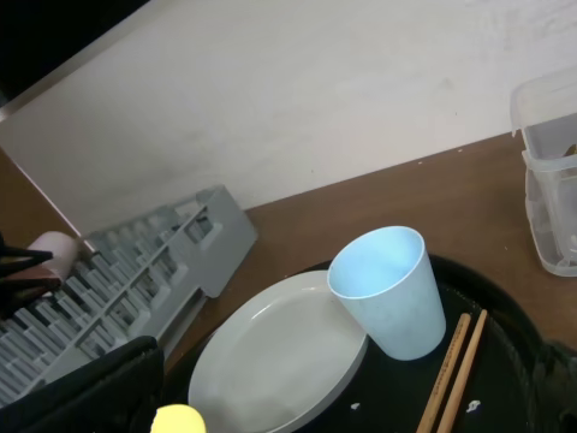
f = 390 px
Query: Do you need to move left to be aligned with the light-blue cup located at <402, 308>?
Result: no
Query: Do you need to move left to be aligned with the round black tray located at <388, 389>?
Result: no
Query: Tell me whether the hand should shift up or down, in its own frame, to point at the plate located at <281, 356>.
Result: Move down.
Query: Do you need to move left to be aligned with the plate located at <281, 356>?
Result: yes
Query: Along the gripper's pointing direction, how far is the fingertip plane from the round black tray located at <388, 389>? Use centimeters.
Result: 13.9 cm in the pointing direction.
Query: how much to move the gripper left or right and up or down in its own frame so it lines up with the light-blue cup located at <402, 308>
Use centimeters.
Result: It's 3.7 cm right and 9.7 cm down.
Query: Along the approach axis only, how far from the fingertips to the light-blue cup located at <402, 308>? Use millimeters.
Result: Something like 143 mm.
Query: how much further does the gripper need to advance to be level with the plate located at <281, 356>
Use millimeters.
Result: 211 mm forward.
